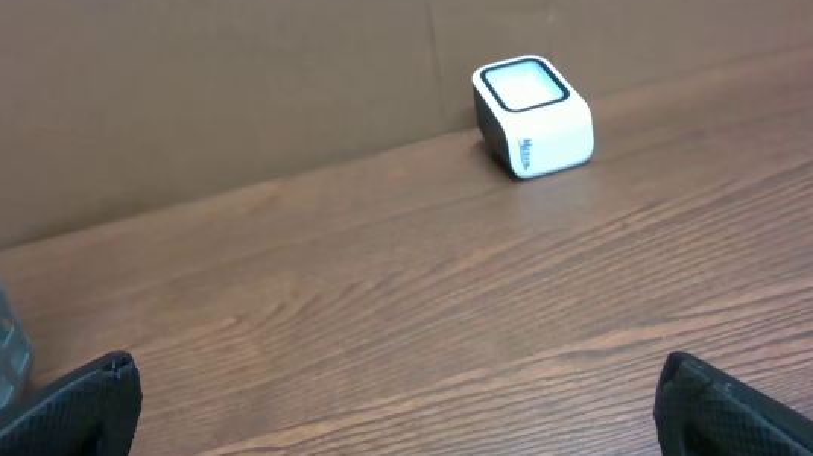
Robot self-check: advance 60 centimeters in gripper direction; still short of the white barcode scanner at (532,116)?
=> No
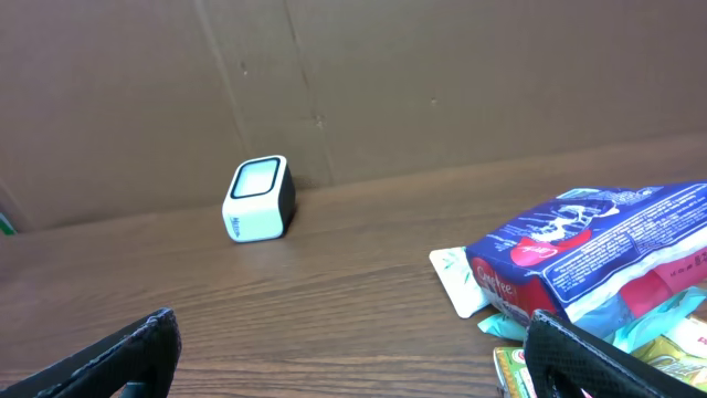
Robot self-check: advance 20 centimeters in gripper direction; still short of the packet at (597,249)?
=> No
